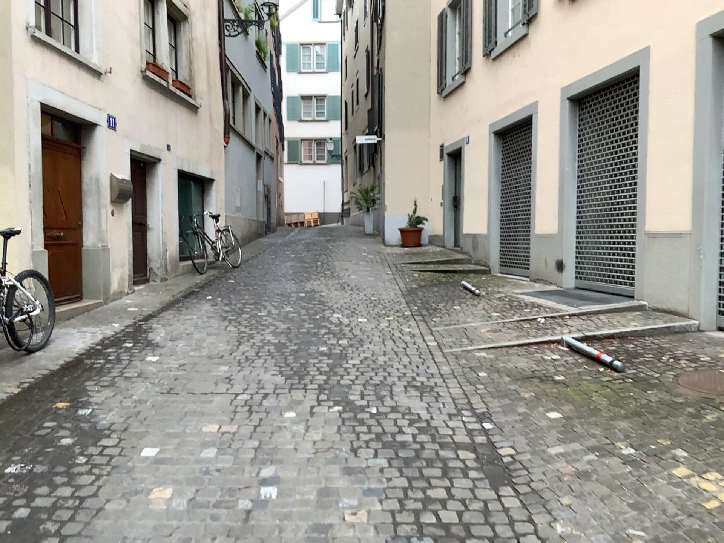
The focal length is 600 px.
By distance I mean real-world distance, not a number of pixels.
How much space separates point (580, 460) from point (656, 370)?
1.57 metres

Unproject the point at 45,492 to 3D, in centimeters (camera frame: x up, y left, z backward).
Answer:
(-100, 140, -273)

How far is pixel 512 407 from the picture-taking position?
381 cm

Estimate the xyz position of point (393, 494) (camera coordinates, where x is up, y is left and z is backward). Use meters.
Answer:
(-1.02, -0.17, -2.78)

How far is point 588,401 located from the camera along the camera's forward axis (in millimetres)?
3791

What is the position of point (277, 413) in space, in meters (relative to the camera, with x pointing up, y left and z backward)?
(-0.87, 0.49, -3.73)

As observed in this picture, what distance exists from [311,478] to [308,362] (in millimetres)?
1929

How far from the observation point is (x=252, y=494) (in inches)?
108

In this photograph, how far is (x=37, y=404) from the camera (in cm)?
379

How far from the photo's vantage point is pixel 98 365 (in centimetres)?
470

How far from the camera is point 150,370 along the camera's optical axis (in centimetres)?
456

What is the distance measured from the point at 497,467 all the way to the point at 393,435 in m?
0.63

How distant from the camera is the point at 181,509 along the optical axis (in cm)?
261

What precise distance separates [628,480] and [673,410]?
3.14 feet

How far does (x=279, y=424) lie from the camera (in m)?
3.56

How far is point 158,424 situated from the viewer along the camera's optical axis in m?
3.51
